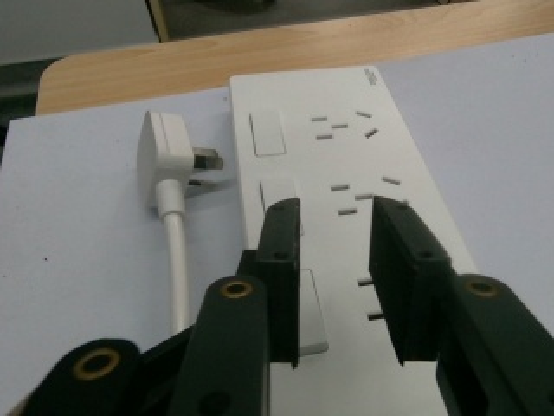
farthest of point (6, 71) and the power strip located at (347, 174): point (6, 71)
point (186, 45) distance from viewpoint: 31 cm
point (506, 170) distance from viewpoint: 20 cm
